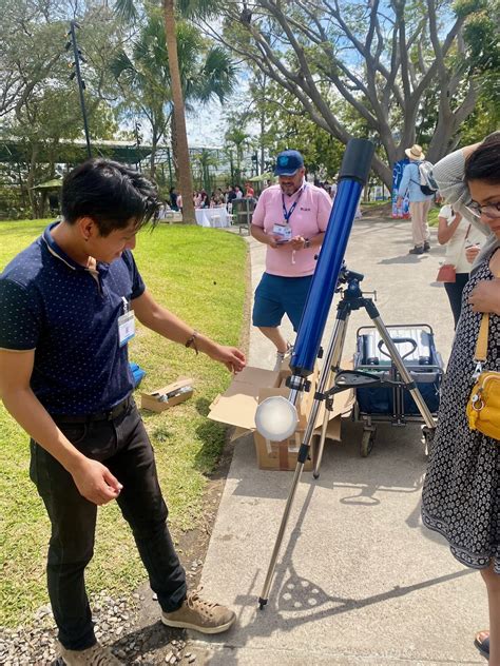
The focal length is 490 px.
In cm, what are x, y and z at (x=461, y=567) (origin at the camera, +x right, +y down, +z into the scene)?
(99, 110, 230)

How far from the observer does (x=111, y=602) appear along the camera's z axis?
86.0 inches

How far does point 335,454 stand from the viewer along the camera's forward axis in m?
3.30

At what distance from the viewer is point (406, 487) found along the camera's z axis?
9.55 feet

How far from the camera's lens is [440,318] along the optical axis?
19.1ft

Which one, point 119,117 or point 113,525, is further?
point 119,117

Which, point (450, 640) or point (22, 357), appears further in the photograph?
point (450, 640)

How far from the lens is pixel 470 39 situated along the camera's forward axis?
44.2 ft

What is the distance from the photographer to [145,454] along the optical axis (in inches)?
73.7

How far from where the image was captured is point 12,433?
3.43 m

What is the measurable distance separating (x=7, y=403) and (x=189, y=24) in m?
22.5

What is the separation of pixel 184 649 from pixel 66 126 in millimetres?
27340

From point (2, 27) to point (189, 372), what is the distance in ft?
81.7

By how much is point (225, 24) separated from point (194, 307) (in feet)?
53.0

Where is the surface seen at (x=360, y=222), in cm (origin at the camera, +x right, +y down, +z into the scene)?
(356, -356, 1591)

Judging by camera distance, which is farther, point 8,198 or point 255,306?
point 8,198

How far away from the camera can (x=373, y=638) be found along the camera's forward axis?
1.96m

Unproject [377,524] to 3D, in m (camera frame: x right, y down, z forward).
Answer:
(0.68, 1.02, 2.62)

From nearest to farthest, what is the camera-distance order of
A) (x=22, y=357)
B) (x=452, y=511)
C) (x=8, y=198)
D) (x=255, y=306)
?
(x=22, y=357)
(x=452, y=511)
(x=255, y=306)
(x=8, y=198)

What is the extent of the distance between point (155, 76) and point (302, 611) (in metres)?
24.3

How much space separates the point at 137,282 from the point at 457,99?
92.4 feet

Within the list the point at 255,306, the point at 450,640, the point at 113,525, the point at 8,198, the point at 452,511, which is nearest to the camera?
the point at 452,511

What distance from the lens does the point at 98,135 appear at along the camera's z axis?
27.8 m
